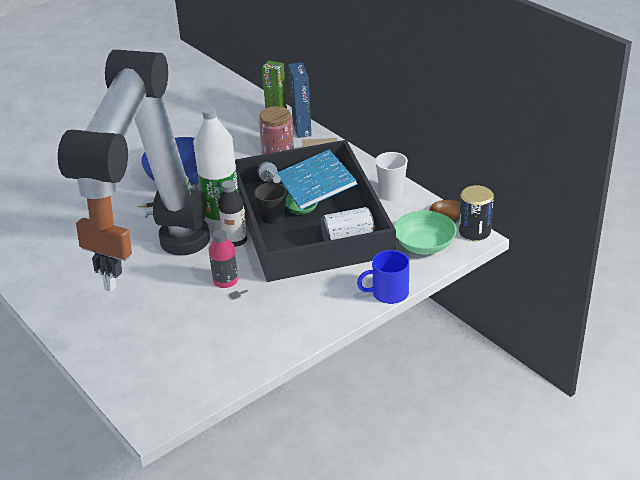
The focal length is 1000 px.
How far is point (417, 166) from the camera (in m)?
3.027
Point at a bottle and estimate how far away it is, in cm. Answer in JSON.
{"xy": [213, 163], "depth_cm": 224.5}
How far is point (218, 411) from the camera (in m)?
1.919
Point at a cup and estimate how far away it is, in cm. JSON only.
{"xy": [271, 201], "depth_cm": 233.0}
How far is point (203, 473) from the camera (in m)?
2.738
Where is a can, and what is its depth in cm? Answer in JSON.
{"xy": [347, 224], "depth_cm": 226.2}
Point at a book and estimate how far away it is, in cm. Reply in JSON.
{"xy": [316, 179], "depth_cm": 235.1}
